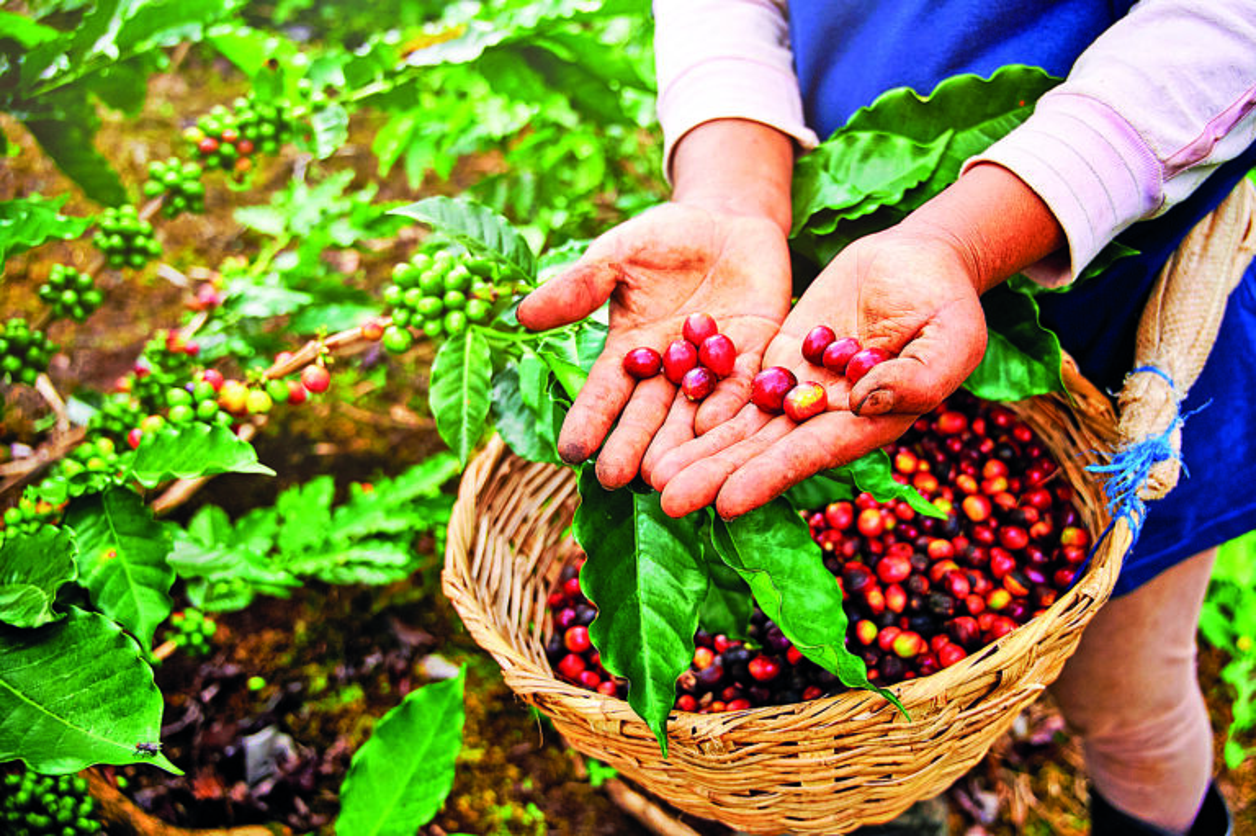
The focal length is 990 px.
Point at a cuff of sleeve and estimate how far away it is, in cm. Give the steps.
Position in the image: (1080, 175)
Endpoints: (1055, 92), (1101, 249)
Size in pixels = √((1101 - 1055)² + (249 - 92)²) = 164 px
Physical size ≈ 6.9 cm
Distance from the camera = focal length · physical size / size in pixels = 990 · 6.9 / 164 = 41.7 cm
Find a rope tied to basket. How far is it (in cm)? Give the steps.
Position in the image: (1140, 465)
Endpoints: (1096, 547), (1175, 386)
Size in pixels = √((1175 - 1096)² + (547 - 386)²) = 179 px
Physical size ≈ 8.1 cm
Distance from the camera = focal length · physical size / size in pixels = 990 · 8.1 / 179 = 44.8 cm
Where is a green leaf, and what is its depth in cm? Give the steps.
Position in the image: (640, 591)
Endpoints: (591, 467), (666, 755)
Size in pixels = √((666 - 591)² + (755 - 467)²) = 298 px
Physical size ≈ 12.1 cm
Distance from the camera = focal length · physical size / size in pixels = 990 · 12.1 / 298 = 40.2 cm
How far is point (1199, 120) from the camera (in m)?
0.41
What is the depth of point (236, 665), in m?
0.67
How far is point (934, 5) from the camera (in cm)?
49.1
